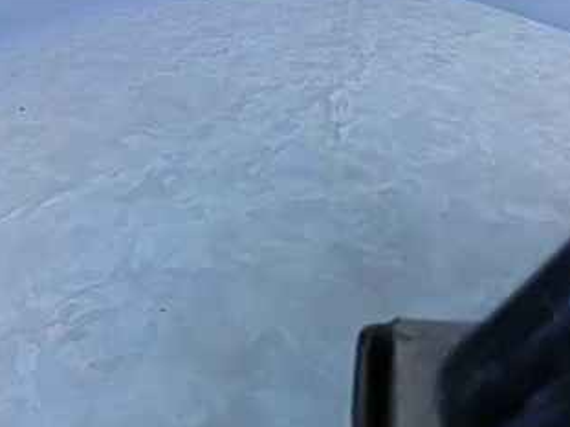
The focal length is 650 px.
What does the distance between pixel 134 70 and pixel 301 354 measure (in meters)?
0.257

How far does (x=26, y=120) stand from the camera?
0.334m

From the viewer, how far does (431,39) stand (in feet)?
1.515

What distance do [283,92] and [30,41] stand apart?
21.5 cm

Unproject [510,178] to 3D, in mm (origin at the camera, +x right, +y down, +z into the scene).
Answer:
(105, -18, 291)

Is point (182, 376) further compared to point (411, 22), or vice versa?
point (411, 22)

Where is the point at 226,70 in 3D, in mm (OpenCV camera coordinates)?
(-37, -87, 390)

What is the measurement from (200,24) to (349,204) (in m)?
0.259

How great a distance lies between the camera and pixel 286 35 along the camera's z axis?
0.451 metres

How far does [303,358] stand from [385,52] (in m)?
0.287

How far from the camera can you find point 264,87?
1.205 ft

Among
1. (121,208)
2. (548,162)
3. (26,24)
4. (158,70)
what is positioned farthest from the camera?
(26,24)

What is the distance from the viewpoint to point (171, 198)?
26.8 centimetres

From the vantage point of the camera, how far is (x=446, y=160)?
30.1 cm

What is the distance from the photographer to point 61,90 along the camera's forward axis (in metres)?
0.366

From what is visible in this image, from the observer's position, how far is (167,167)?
0.289 m

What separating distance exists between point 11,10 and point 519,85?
38.1 centimetres

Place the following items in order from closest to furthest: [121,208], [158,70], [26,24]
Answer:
[121,208]
[158,70]
[26,24]

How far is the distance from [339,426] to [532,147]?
0.208 m

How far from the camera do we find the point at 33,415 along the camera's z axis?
0.564 ft

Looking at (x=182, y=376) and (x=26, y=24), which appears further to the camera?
(x=26, y=24)

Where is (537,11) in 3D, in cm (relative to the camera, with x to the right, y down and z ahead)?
(25.1, -21.3, 60.9)

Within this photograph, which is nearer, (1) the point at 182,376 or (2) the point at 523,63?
(1) the point at 182,376
